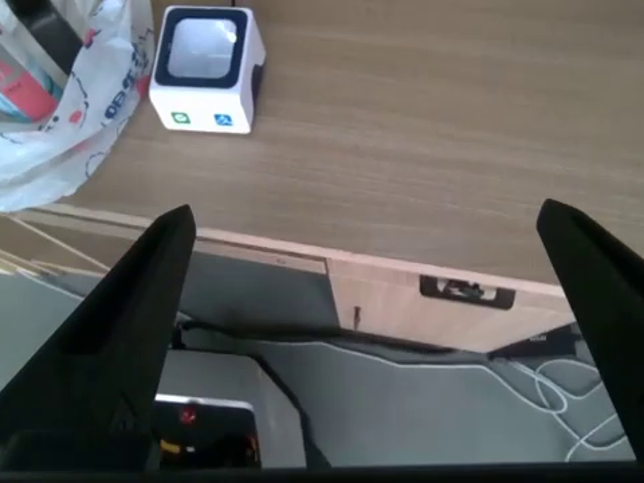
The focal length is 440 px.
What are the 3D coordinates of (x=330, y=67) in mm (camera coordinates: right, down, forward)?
(11, -193, 484)

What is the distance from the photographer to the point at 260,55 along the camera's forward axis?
0.479 metres

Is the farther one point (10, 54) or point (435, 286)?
point (435, 286)

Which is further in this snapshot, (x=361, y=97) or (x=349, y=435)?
(x=349, y=435)

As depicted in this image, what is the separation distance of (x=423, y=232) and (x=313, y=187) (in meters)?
0.116

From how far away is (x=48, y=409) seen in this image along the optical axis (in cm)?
6.9

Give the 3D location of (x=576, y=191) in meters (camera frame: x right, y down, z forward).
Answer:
(0.249, -0.049, 0.420)

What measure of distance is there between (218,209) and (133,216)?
8.6 centimetres

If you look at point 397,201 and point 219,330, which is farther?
point 219,330

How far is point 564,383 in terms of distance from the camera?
3.453 feet

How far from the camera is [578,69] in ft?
1.540

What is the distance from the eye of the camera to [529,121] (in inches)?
17.67

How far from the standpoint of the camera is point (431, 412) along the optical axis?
1040 mm

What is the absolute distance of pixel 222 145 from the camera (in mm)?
456

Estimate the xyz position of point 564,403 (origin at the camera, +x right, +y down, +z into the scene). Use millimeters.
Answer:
(585, 390, 1036)

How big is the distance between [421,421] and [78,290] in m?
0.960

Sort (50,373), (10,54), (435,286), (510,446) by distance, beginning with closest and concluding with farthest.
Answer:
(50,373) < (10,54) < (435,286) < (510,446)

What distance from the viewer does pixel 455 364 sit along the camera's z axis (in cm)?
107.6

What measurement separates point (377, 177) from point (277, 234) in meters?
0.114

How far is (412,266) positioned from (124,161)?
312 mm

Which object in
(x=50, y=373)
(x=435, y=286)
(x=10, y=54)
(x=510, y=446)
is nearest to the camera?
(x=50, y=373)

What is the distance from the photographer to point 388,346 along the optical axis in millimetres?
1091

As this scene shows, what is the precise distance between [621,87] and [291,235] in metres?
0.388
